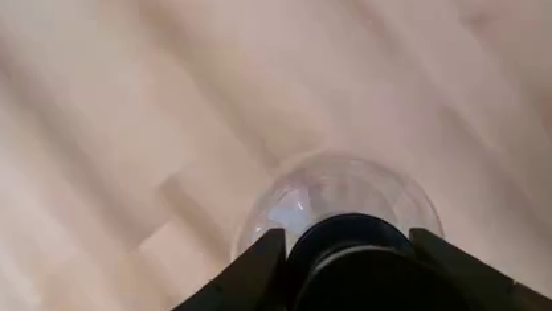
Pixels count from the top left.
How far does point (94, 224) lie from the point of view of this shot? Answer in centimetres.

I'd estimate 37.8 cm.

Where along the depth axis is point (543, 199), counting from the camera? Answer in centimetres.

I'd estimate 30.9 cm.

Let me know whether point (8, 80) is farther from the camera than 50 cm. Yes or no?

no

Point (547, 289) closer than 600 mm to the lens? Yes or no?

yes

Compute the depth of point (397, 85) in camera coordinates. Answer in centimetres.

Close to 32.5 cm.

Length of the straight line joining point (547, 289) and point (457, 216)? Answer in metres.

About 0.091 m, straight-line.

